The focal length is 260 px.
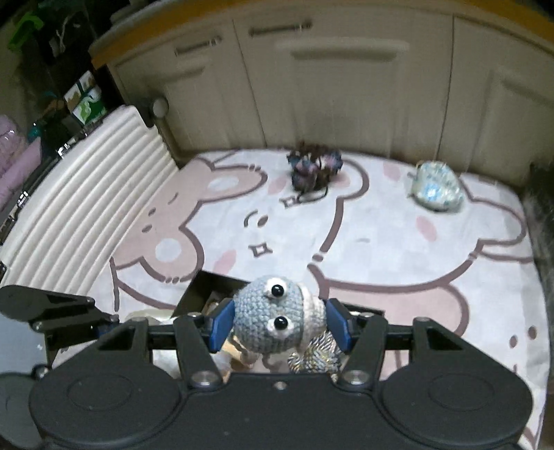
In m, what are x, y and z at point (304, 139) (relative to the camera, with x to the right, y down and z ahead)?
(0.042, -0.195, 0.475)

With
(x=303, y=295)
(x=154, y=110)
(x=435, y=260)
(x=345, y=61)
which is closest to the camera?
(x=303, y=295)

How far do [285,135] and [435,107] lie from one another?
28.8cm

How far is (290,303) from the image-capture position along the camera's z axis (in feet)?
0.418

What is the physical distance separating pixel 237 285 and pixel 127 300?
21.2cm

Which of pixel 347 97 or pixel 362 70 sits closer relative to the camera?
pixel 362 70

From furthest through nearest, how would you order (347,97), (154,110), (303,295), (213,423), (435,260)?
(154,110) → (347,97) → (435,260) → (303,295) → (213,423)

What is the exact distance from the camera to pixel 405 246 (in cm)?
31.8

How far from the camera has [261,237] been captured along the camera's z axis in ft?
1.209

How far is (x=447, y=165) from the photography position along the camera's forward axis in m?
0.391

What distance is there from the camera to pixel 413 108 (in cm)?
34.0

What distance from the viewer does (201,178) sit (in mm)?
500

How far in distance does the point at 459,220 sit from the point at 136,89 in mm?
714

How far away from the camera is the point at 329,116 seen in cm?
41.4

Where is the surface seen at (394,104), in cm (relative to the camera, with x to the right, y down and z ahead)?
(18.2, -22.0, 34.8)

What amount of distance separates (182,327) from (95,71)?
2.404ft

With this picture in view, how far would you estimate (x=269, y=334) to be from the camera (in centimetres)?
12.0

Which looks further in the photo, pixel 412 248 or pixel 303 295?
pixel 412 248

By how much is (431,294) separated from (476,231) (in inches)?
5.69

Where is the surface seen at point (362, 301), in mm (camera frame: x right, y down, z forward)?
(91, 71, 282)

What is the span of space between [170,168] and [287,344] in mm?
544

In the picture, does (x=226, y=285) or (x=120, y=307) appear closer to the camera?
(x=226, y=285)

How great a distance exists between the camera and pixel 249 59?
0.363 m
